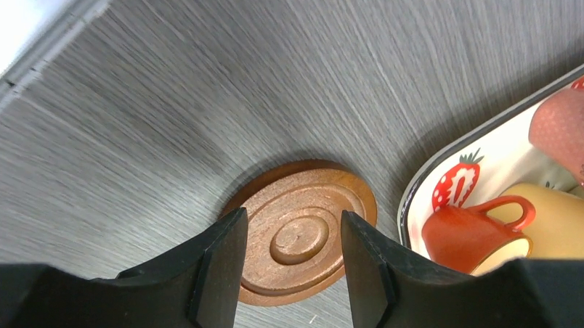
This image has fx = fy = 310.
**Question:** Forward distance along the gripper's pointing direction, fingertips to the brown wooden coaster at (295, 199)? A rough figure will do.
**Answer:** About 2 cm

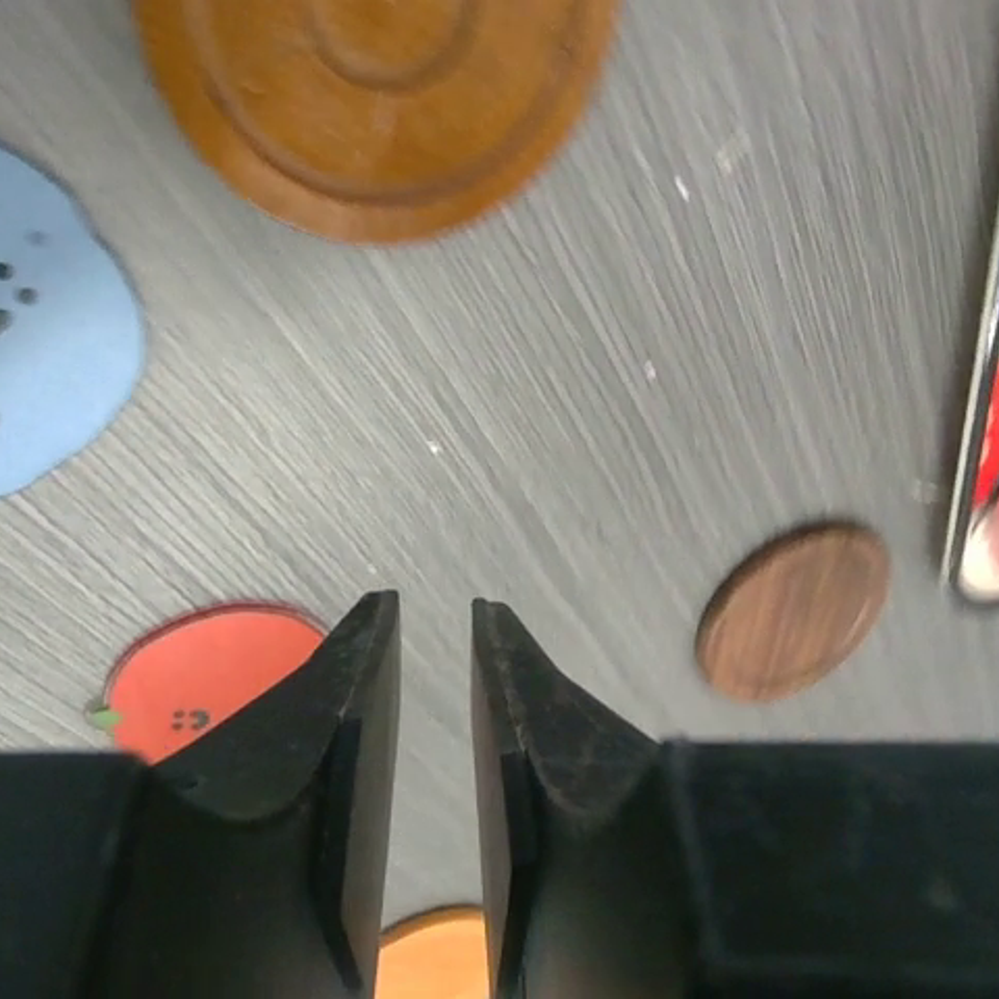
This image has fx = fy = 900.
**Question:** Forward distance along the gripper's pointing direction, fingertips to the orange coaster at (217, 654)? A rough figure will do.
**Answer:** About 6 cm

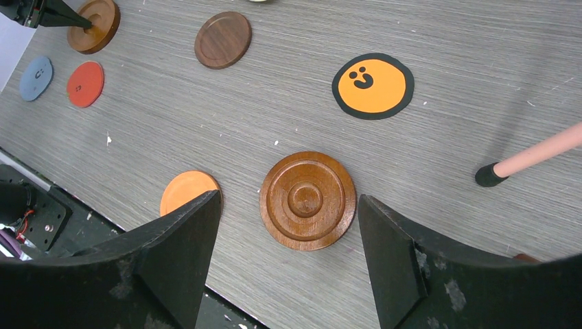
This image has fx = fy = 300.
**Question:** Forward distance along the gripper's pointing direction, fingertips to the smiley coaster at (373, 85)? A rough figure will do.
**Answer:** About 20 cm

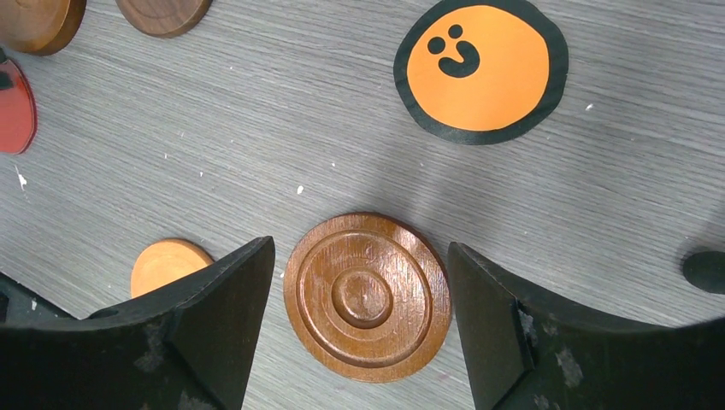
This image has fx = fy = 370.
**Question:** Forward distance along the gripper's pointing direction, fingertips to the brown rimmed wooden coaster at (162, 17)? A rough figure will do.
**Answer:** About 18 cm

